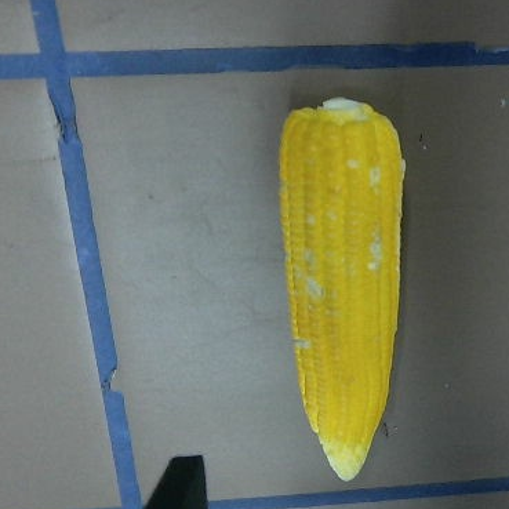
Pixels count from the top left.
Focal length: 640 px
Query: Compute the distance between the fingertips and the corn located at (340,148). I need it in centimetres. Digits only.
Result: 12
